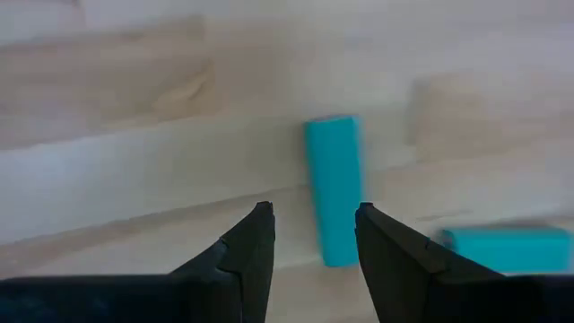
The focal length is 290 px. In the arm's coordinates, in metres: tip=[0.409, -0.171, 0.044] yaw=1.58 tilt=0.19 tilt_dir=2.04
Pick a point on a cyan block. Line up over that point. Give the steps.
Cyan block: pixel (334, 189)
Where the gripper would land: (294, 177)
Offset right in the image ≈ 0.017 m
Offset up in the image ≈ -0.003 m
Image right, in the arm's axes = (cos(yaw), sin(yaw)) = (cos(1.58), sin(1.58)) = (-0.009, 1.000)
Image up, in the arm's axes = (-sin(yaw), cos(yaw)) = (-1.000, -0.009)
Move = offset right * image right + offset up * image up = 0.017 * (-0.009, 1.000) + (-0.003) * (-1.000, -0.009) = (0.003, 0.017) m
New position = tip + move = (0.409, -0.171) + (0.003, 0.017) = (0.412, -0.154) m
Distance to move = sqrt(0.003^2 + 0.017^2) = 0.017 m
Lined up before the move (within 0.02 m)? 0.017 < 0.02, so yes
